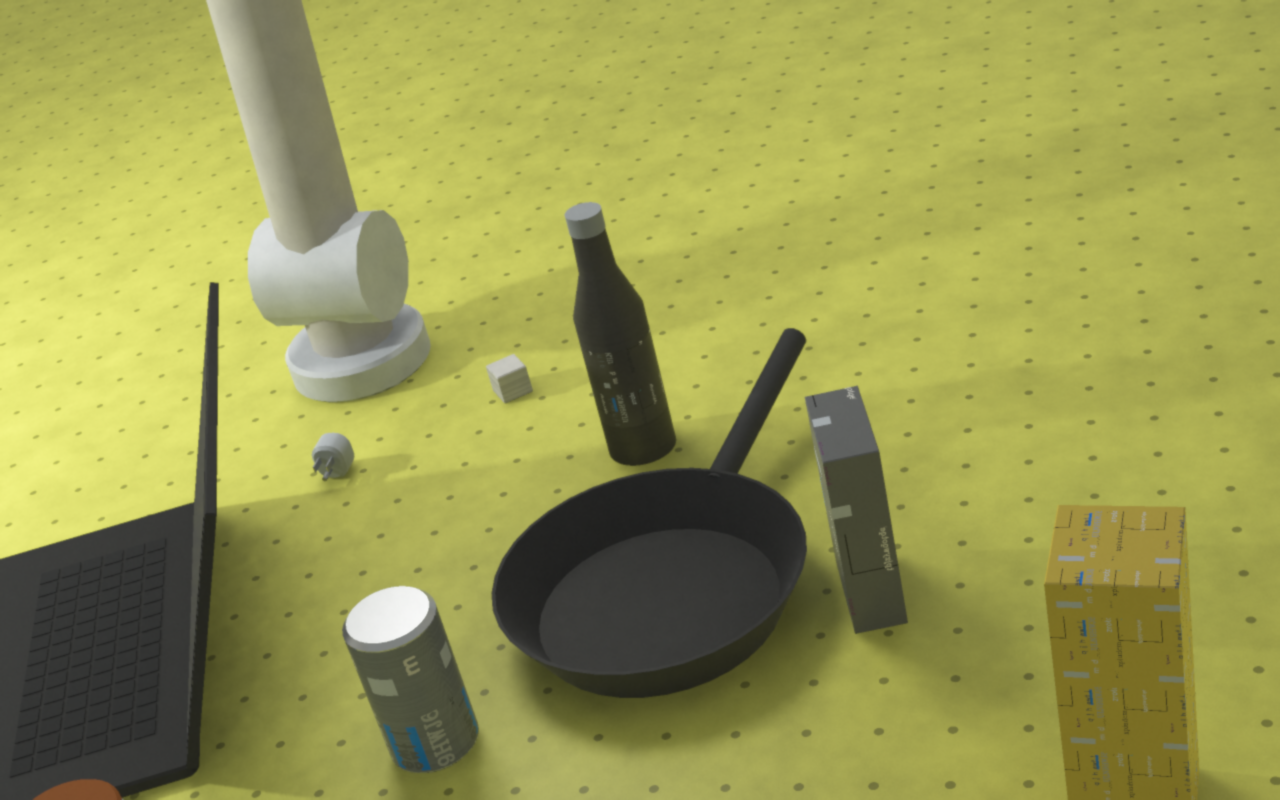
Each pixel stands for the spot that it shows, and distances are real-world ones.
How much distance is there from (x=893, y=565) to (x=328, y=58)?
1580 millimetres

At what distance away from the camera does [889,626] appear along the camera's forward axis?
124.4 cm

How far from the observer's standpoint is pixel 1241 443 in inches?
52.60

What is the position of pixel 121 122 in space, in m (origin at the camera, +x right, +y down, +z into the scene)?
(-0.743, -0.398, 2.484)

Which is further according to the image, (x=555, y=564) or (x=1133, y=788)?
(x=555, y=564)

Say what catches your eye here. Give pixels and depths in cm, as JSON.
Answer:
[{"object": "bottle", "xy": [617, 347], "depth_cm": 142.0}, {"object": "box", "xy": [1123, 652], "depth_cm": 95.0}]

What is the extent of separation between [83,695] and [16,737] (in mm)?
57

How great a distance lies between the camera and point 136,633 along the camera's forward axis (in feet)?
4.629

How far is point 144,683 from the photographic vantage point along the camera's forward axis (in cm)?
135.3

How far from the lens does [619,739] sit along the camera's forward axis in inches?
47.53

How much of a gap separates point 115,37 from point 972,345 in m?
1.822

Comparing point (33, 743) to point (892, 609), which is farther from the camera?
point (33, 743)

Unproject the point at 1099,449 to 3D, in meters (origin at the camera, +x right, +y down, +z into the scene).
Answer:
(0.362, 0.039, 1.367)

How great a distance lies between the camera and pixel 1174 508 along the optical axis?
0.967 metres

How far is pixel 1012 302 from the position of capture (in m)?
1.576

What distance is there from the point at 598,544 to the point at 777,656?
20.6cm

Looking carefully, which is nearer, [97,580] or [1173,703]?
[1173,703]

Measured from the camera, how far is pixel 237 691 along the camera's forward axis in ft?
4.400
